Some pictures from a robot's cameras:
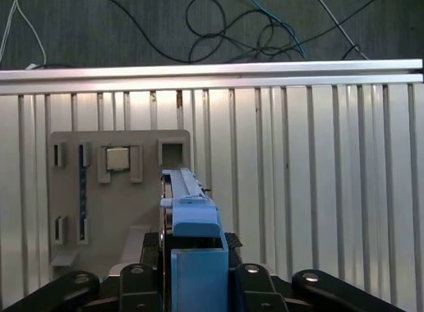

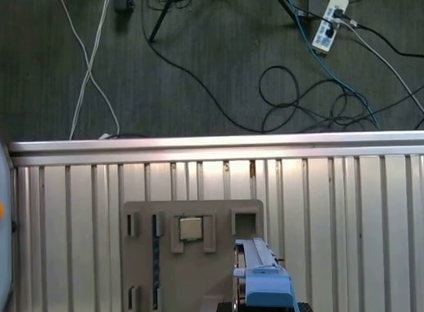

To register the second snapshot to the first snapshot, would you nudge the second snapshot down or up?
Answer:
up
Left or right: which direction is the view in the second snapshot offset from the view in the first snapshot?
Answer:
left
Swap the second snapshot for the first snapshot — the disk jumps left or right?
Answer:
left
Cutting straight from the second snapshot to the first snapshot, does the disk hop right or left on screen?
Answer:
left
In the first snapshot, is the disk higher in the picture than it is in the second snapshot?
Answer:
yes
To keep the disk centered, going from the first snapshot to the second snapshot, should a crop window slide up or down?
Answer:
down
